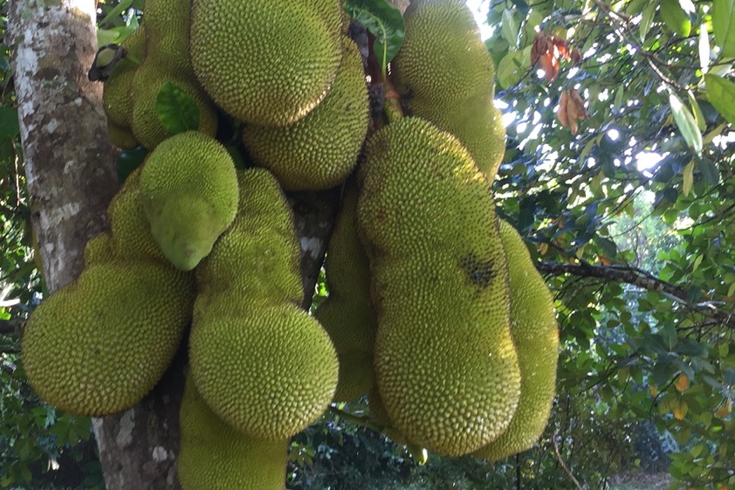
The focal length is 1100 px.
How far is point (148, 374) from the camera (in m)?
1.260
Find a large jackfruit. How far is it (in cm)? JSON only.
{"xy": [436, 290], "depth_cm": 132.1}
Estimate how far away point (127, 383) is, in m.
1.243
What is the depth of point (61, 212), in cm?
141.0
